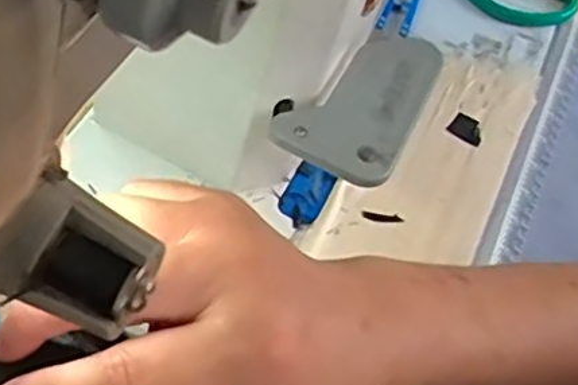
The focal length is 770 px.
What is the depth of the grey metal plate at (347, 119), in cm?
44.4
